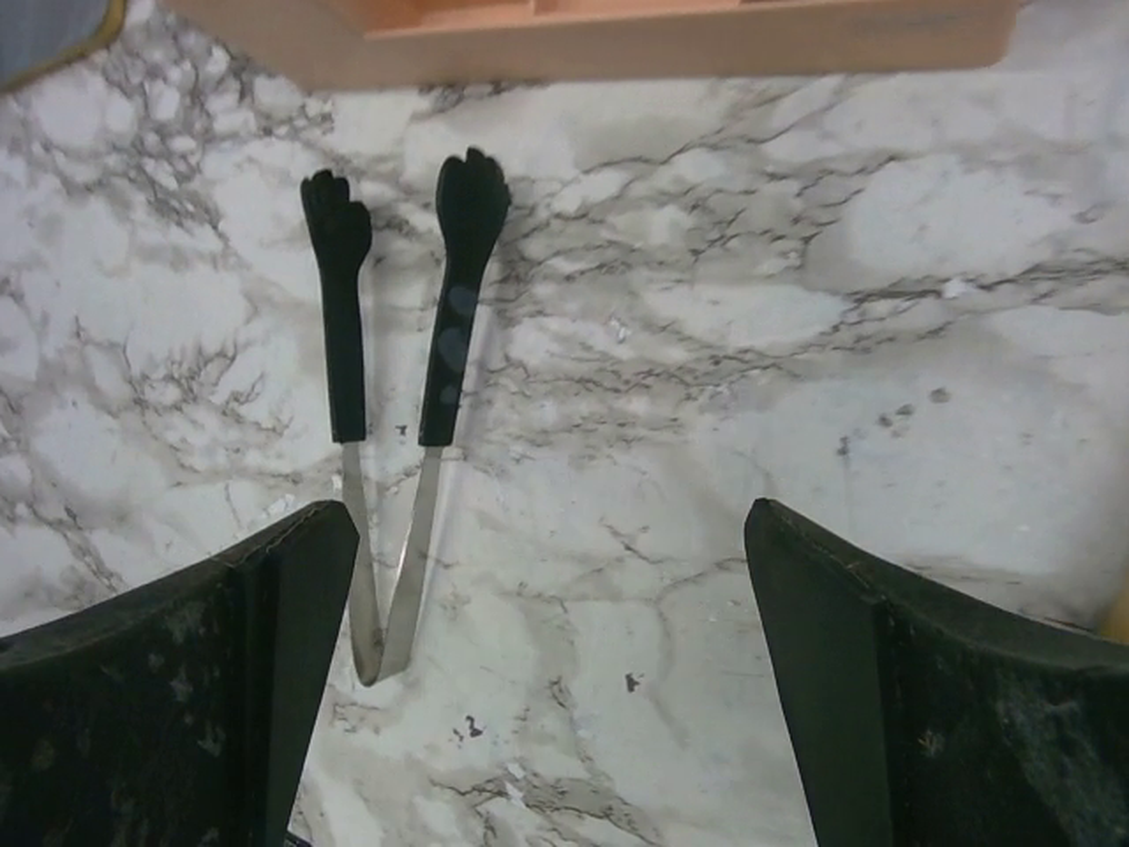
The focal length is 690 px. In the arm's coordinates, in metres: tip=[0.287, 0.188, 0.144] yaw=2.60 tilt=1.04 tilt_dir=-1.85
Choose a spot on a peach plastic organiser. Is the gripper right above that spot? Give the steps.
Peach plastic organiser: pixel (323, 43)
Where the gripper would land: (696, 511)
Offset right in the picture ~ -0.147 m
Offset up in the picture ~ 0.209 m
Picture right, in the arm's axes = (cos(yaw), sin(yaw)) = (cos(2.60), sin(2.60)) = (-0.857, 0.516)
Picture up, in the arm's axes = (-sin(yaw), cos(yaw)) = (-0.516, -0.857)
Move = offset right * picture right + offset up * picture up = -0.147 * (-0.857, 0.516) + 0.209 * (-0.516, -0.857) = (0.018, -0.255) m
Goal = tip + move = (0.287, 0.188) + (0.018, -0.255) = (0.305, -0.067) m
Distance to move = sqrt(0.018**2 + (-0.255)**2) = 0.256 m
Lined up (within 0.02 m)? 0.256 >= 0.02, so no
